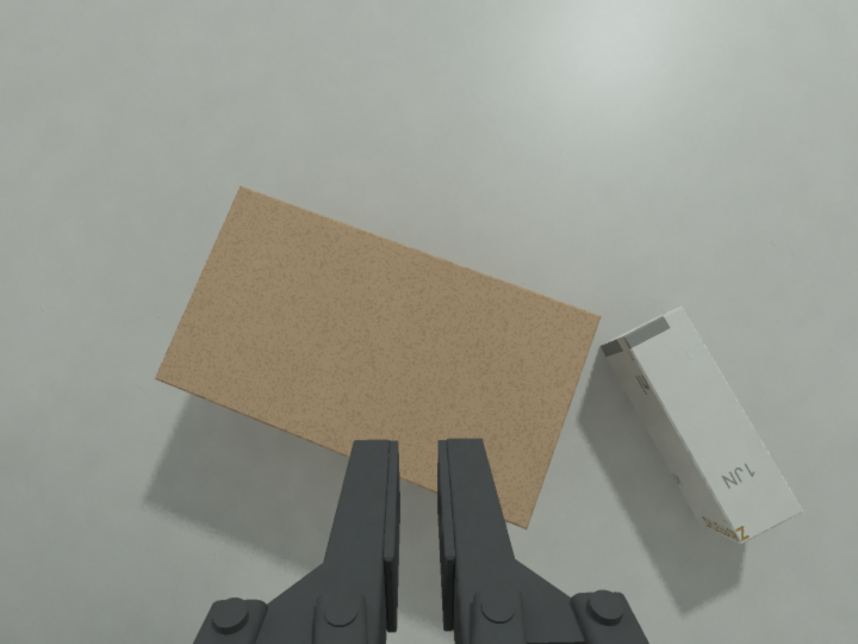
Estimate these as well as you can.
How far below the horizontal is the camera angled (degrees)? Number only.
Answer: 81
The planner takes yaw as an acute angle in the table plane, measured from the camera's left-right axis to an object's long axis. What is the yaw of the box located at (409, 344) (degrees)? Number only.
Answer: 21
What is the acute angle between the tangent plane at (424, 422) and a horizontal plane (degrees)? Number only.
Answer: 0
